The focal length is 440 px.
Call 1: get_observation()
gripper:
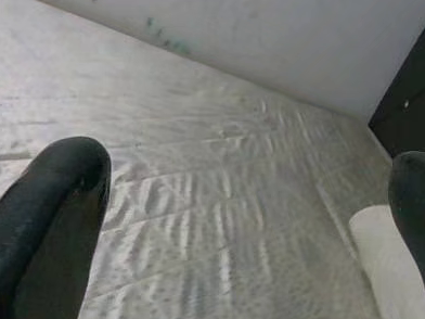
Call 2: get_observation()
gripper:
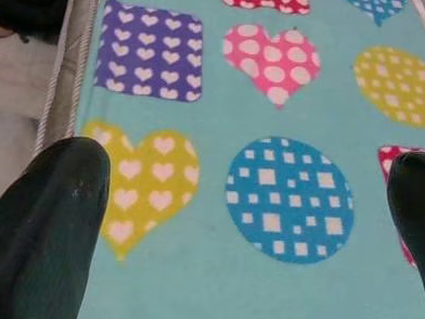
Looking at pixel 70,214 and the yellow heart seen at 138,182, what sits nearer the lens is pixel 70,214.
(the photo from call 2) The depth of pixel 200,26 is 52.7 cm.
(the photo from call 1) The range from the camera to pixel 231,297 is 61.4 cm.
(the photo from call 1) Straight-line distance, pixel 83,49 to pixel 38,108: 36.0 cm.
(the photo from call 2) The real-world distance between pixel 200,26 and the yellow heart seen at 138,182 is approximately 22.9 cm.
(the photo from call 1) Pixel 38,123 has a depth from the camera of 78.6 cm.
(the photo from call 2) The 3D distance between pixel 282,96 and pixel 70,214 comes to 44.4 cm.
